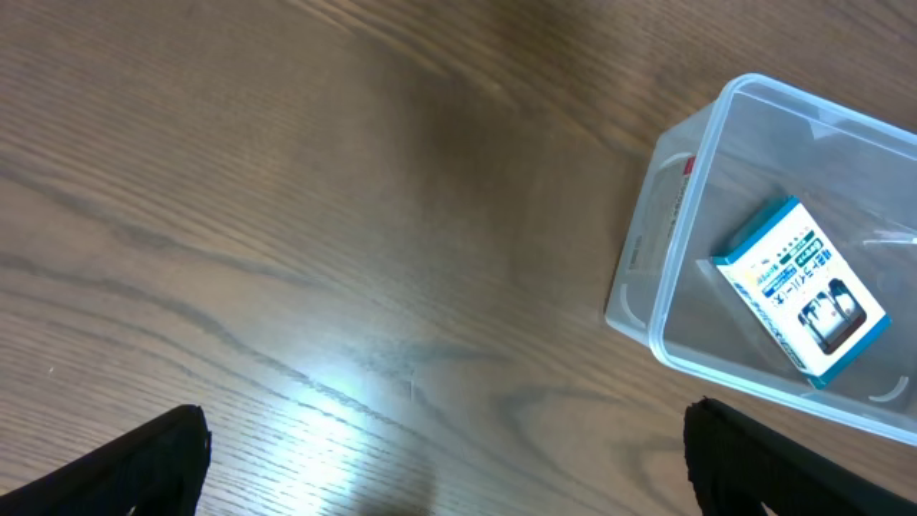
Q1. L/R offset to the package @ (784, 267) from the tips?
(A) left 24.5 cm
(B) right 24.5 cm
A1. (B)

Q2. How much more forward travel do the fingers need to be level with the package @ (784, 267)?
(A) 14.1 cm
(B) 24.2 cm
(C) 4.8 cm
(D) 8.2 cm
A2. (B)

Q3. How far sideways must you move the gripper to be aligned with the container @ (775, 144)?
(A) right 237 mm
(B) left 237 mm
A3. (A)

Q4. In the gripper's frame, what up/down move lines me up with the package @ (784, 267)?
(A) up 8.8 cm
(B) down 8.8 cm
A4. (B)

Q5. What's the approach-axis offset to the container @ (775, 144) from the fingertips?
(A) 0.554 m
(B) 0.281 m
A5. (B)

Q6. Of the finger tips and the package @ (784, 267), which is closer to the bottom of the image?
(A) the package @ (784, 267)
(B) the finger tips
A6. (B)

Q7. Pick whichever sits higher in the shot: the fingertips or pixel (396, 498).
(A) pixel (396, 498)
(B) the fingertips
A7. (B)

